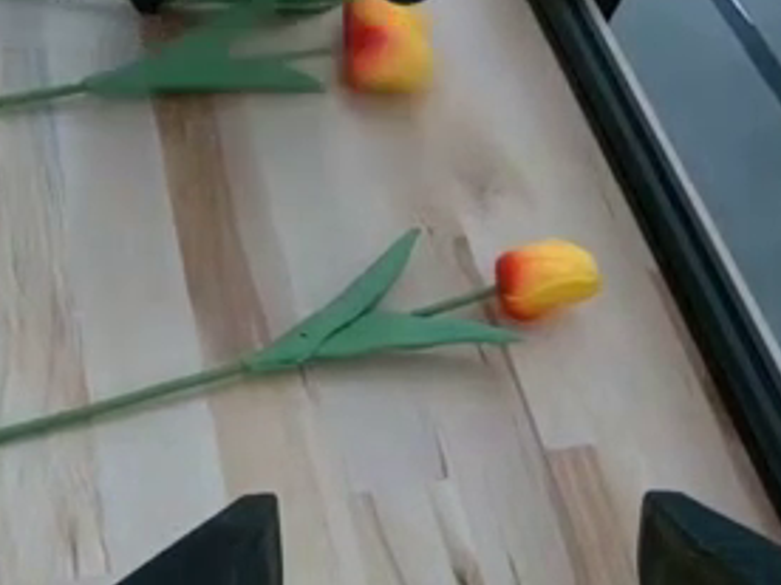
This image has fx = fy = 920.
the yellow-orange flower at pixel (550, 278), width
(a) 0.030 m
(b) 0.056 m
(a) 0.030 m
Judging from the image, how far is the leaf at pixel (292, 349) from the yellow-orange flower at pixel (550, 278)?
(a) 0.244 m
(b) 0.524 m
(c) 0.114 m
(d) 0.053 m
(c) 0.114 m
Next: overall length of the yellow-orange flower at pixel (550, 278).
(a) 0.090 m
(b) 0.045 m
(b) 0.045 m
